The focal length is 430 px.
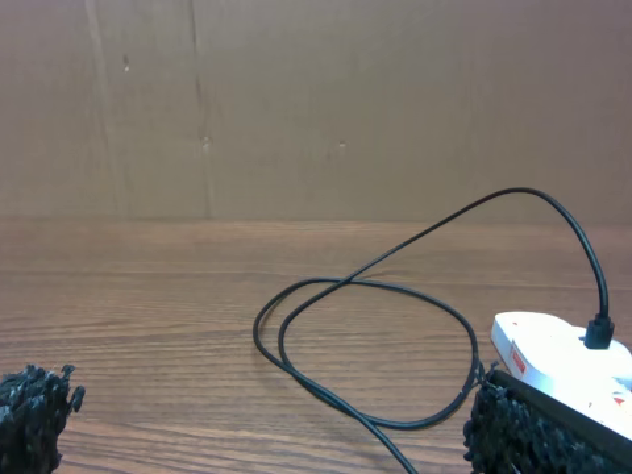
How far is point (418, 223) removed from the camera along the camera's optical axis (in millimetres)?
613

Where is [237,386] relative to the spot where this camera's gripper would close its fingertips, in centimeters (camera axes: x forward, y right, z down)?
(24.3, -5.3, 8.5)

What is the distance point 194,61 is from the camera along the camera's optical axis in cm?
52.7

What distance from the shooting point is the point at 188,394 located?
327mm

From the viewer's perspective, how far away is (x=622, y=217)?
2.018 ft

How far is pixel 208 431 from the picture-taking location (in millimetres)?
299

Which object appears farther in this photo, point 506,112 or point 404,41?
point 506,112

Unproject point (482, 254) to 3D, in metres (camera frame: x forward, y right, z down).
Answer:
(0.534, 0.198, 0.021)

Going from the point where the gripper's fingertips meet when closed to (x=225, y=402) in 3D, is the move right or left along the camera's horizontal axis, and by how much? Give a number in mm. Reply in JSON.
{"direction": "left", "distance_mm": 60}

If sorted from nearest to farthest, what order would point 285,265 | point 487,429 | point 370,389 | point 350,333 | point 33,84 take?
point 487,429 → point 370,389 → point 350,333 → point 285,265 → point 33,84

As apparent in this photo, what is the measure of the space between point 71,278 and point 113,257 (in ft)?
0.192

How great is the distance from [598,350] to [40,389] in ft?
1.143

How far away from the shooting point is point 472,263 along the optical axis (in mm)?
515

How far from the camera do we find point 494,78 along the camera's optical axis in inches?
21.16

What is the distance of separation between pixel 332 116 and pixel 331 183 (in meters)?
0.091

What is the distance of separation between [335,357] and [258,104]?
342 mm

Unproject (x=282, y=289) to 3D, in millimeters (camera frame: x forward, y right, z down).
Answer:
(461, -37, 56)

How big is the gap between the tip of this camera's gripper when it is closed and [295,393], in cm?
25.4

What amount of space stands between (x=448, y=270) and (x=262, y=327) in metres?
0.228

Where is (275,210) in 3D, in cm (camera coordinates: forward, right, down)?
(61.5, -5.9, -3.9)

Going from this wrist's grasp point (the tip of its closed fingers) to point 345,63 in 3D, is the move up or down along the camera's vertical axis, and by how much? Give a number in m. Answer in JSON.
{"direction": "up", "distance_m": 0.248}

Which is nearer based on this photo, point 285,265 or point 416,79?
point 285,265

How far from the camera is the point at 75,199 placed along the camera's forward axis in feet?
2.000

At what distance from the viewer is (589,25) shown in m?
0.514

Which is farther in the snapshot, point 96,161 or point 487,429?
point 96,161

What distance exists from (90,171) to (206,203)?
0.176 m

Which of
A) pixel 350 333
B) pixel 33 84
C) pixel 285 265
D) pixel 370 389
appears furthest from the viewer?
pixel 33 84
